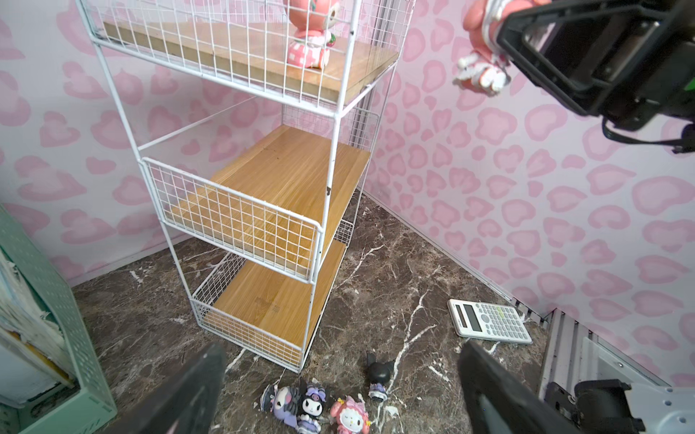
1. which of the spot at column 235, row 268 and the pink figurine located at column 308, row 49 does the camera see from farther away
The spot at column 235, row 268
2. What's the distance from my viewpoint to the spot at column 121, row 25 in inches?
7.0 inches
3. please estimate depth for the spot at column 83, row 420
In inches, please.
11.6 inches
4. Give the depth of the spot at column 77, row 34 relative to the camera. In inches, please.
12.9 inches
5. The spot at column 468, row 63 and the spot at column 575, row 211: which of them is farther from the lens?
The spot at column 575, row 211
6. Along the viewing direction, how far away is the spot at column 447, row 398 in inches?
16.9 inches
